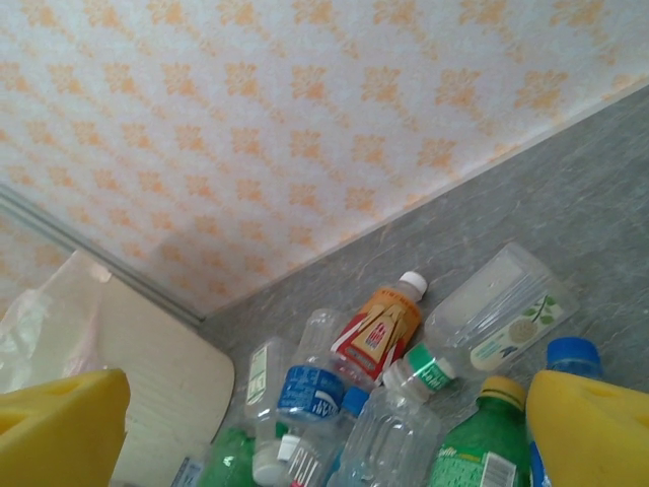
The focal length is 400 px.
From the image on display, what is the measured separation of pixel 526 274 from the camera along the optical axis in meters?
0.290

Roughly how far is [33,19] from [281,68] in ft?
1.136

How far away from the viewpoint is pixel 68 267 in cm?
50.2

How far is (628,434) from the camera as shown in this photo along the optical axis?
63 mm

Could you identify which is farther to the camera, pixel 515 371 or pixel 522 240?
pixel 522 240

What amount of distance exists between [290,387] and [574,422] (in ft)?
1.170

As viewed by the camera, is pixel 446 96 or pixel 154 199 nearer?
pixel 446 96

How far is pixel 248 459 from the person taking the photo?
42.8 cm

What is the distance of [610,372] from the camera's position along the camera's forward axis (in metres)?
0.264

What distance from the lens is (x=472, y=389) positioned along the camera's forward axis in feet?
1.083

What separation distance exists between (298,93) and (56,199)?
1.901ft

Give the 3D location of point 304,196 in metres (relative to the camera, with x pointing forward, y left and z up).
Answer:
(0.654, 0.039, 0.072)

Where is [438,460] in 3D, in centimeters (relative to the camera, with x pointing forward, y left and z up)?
(25.5, -7.1, -14.2)

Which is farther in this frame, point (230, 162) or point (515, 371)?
point (230, 162)

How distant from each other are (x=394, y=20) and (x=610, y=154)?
26.6 centimetres

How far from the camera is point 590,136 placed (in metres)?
0.410

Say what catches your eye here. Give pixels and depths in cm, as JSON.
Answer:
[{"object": "orange bottle", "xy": [379, 329], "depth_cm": 38.1}, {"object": "green bottle", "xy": [477, 446], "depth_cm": 24.2}]

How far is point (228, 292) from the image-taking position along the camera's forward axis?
885 millimetres
